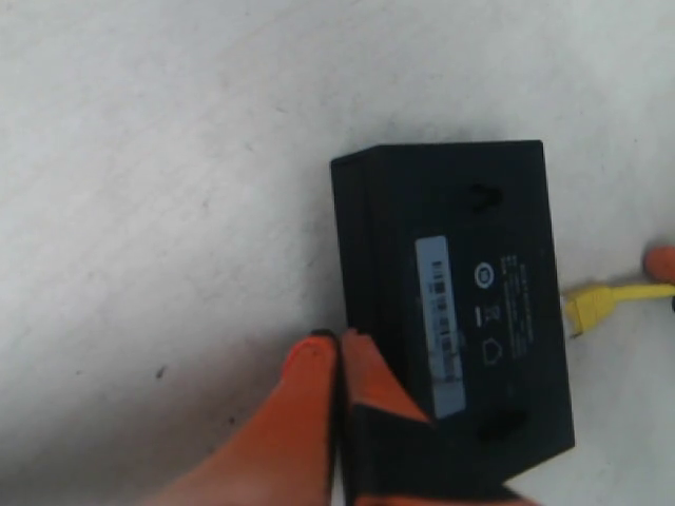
the depth at the white label at [440, 322]? About 0.119m
Which is nearest the camera out of point [134, 210] and point [620, 459]? Point [134, 210]
Camera distance of point [503, 81]? About 0.172m
Quick one: depth of point [576, 53]? About 0.193m
Checking: how far is point [480, 460] from my camera right now? About 0.122m
Could you tell me how far apart point [480, 460] and the white label at [440, 322] really are? About 0.034m
